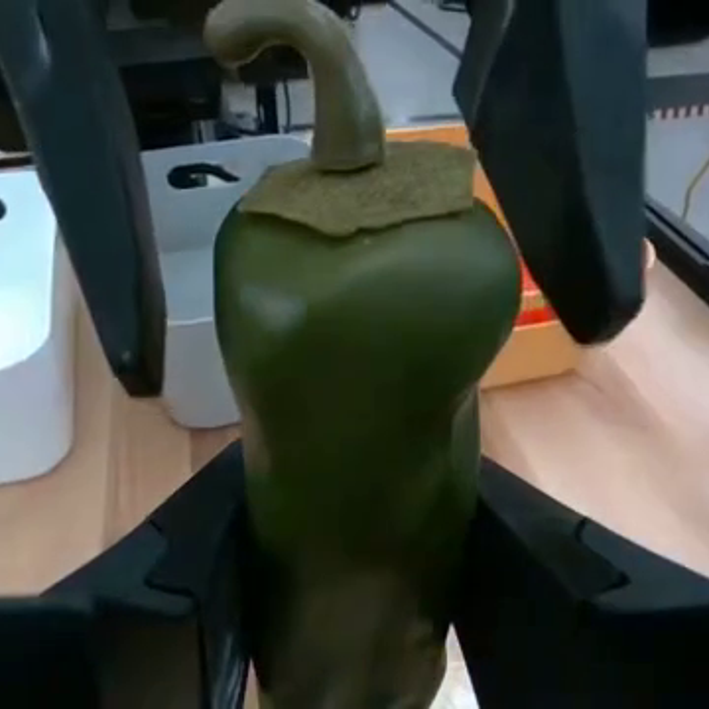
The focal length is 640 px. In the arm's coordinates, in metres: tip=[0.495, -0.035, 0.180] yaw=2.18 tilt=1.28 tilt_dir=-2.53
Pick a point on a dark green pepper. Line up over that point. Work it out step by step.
Dark green pepper: at (365, 312)
Going straight down, the gripper lands at: (346, 466)
Error right in the picture ≈ -0.002 m
Error up in the picture ≈ -0.023 m, after correcting for the viewing angle (in raw pixels, the point is above the landing spot)
Picture right, in the arm's axes = (cos(yaw), sin(yaw)) = (cos(2.18), sin(2.18)) = (-0.572, 0.820)
Picture up, in the arm's axes = (-sin(yaw), cos(yaw)) = (-0.820, -0.572)
Move = error right × picture right + error up × picture up = -0.002 × (-0.572, 0.820) + (-0.023) × (-0.820, -0.572) = (0.020, 0.012) m
Target = tip + move = (0.495, -0.035) + (0.020, 0.012) = (0.515, -0.023) m
Length of the move = √(0.020² + 0.012²) = 0.023 m
Lined up to begin with (within 0.02 m)? 0.023 ≥ 0.02, so no
